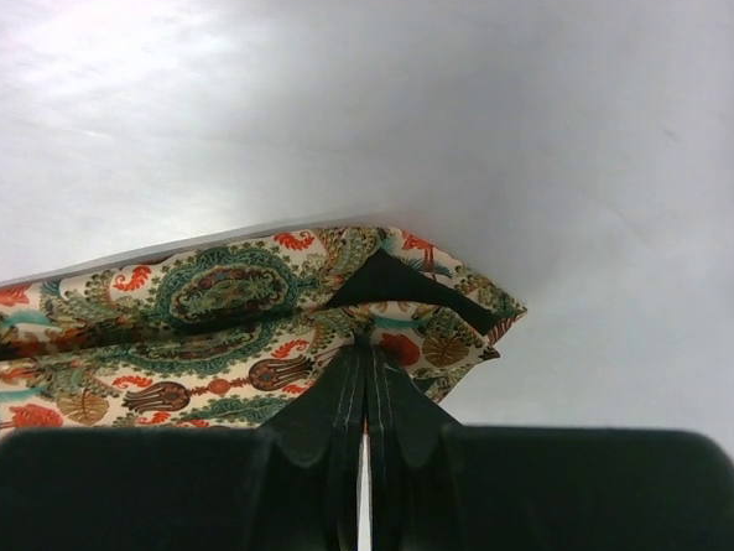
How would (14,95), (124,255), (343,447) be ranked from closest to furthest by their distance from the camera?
(343,447) → (14,95) → (124,255)

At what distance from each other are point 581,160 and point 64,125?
5.17 inches

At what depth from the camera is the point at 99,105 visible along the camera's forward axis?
0.365ft

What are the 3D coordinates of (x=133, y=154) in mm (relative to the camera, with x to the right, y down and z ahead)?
(-57, -30, 118)

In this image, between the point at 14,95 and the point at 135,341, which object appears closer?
the point at 14,95

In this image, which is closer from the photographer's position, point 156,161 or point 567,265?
point 156,161

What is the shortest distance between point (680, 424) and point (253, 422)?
170mm

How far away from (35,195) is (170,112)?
41mm

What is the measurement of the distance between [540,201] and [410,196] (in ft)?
0.124

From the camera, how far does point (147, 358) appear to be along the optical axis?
13.3cm

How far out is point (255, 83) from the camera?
113mm

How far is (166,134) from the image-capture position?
11.6cm

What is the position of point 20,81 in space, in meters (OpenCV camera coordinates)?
(-0.077, -0.043, 0.107)

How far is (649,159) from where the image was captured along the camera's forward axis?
0.442ft

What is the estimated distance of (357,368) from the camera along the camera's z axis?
11.0cm

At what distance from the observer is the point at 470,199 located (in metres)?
0.135

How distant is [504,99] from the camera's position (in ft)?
0.399

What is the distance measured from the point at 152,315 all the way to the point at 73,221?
0.031 meters

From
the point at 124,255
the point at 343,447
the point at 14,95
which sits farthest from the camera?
the point at 124,255

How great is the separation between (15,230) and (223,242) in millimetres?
52

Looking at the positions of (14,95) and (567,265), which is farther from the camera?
(567,265)

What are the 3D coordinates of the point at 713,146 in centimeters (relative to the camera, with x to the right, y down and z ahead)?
(9.7, -3.6, 13.5)

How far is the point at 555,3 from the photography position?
11.1 cm
